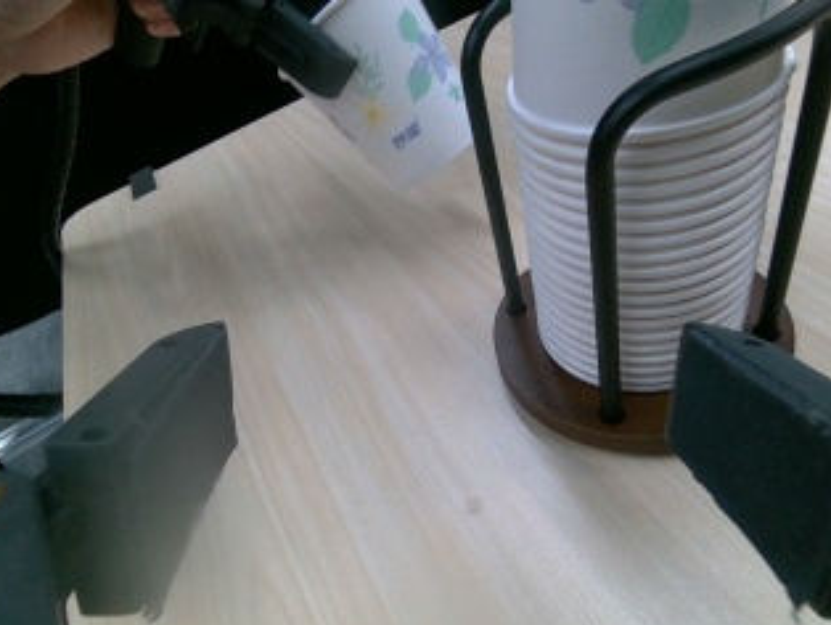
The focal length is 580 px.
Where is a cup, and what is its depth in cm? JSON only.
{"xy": [398, 112], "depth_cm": 25.1}
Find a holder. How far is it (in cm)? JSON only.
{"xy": [607, 417], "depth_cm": 19.2}
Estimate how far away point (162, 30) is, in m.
0.277
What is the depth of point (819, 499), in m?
0.066
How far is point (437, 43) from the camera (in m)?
0.252
